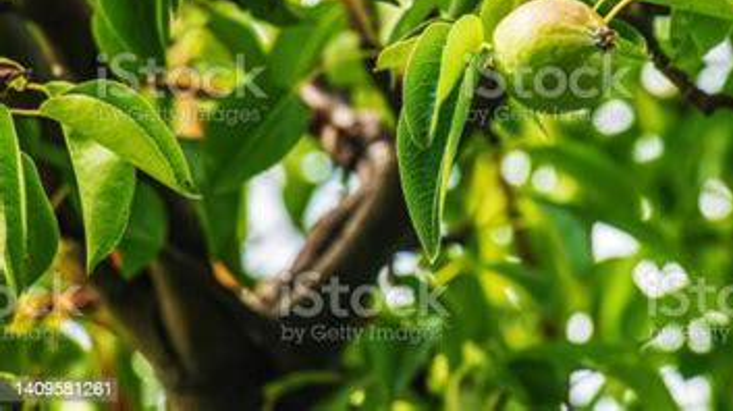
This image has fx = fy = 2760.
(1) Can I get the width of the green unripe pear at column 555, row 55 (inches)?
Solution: 1.5
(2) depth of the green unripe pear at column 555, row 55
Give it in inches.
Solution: 35.9
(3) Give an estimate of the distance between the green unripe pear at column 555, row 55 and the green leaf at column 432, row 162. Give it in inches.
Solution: 2.5
